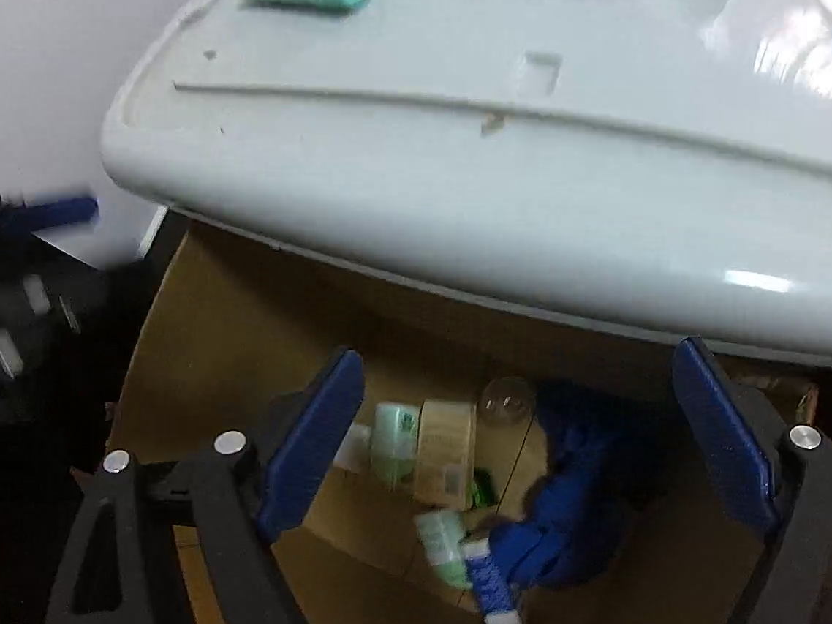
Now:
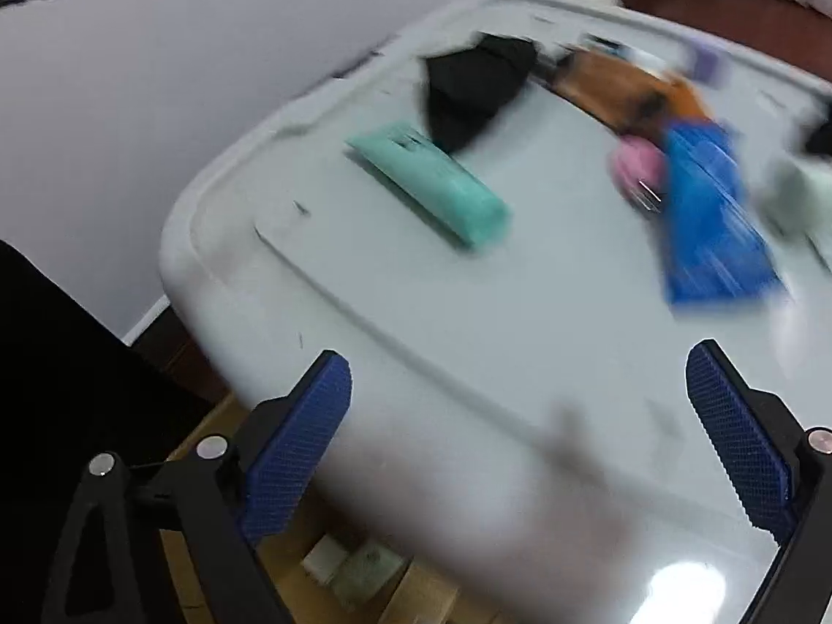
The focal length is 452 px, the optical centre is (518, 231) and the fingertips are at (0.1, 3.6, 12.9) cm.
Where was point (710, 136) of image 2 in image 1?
out of view
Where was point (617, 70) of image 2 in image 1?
out of view
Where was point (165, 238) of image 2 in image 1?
[104, 132]
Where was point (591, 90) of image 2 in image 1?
out of view
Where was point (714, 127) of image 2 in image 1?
out of view
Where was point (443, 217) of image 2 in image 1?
out of view
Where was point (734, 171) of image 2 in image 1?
out of view
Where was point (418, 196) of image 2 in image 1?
out of view
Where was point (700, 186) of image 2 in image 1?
out of view
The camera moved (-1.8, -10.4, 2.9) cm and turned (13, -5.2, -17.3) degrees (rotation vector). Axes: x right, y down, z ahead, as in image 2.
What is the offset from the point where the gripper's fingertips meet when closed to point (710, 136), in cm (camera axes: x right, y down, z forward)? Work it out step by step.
In image 1: out of view, so can't triangulate
Depth by eye ~ 24.7 cm
Right of the camera ~ 11.4 cm
Down from the camera ~ -5.6 cm
Offset = (right, down, depth) - fingertips = (11.4, -5.6, 24.7) - (0.1, 3.6, 12.9) = (11.3, -9.2, 11.8) cm
Would the fingertips close on that exact spot? no
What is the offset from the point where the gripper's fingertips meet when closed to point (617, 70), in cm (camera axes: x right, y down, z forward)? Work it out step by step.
In image 1: out of view, so can't triangulate
Depth by eye ~ 29.9 cm
Right of the camera ~ 7.0 cm
Down from the camera ~ -11.3 cm
Offset = (right, down, depth) - fingertips = (7.0, -11.3, 29.9) - (0.1, 3.6, 12.9) = (6.9, -14.9, 17.0) cm
Would the fingertips close on that exact spot? no
